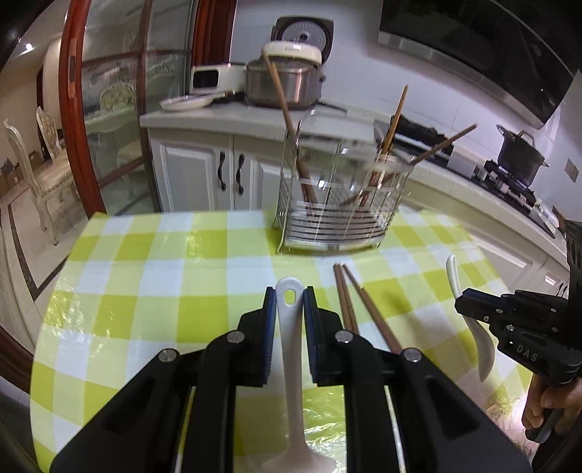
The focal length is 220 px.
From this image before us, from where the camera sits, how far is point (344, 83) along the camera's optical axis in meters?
0.814

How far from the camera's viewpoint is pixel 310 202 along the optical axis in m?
0.251

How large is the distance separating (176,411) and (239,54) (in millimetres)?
1302

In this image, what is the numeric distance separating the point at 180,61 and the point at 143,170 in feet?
1.914

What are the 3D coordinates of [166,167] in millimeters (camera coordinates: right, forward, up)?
(-462, 711, 267)

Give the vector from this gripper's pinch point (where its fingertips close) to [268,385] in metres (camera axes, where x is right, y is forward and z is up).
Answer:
(-0.020, 0.041, -0.097)

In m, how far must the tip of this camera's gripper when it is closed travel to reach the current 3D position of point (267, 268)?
0.150

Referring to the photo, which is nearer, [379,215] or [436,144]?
[379,215]

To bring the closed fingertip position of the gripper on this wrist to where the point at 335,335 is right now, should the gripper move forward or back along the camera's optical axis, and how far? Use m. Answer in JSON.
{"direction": "back", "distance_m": 0.050}

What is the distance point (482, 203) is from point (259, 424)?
1.991 ft

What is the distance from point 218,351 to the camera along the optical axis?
0.230 feet

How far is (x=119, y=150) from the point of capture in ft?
2.237

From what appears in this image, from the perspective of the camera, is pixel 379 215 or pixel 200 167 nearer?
pixel 379 215

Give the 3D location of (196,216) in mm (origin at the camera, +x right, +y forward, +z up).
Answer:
(-149, 334, 37)

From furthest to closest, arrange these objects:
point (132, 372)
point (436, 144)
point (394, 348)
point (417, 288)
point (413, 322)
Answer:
point (436, 144) > point (417, 288) > point (413, 322) > point (394, 348) > point (132, 372)

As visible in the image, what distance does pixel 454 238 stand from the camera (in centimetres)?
39.3

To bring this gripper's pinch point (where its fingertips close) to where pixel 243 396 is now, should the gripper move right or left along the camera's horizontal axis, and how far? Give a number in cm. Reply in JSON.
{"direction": "left", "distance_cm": 4.1}

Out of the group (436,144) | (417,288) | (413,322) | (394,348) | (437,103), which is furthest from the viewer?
(437,103)

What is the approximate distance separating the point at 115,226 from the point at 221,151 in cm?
39.5

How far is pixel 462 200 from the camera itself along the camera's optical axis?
1.368ft

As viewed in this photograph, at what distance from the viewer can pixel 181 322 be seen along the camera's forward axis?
20.4cm

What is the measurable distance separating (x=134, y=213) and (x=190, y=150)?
0.542 meters

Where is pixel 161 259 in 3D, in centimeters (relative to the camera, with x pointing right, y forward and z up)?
(-17.1, 26.1, -2.7)

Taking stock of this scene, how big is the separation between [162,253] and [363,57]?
1.051 metres

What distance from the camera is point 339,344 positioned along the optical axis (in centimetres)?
7.5

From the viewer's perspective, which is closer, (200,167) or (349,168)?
(349,168)

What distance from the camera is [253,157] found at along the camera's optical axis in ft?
1.902
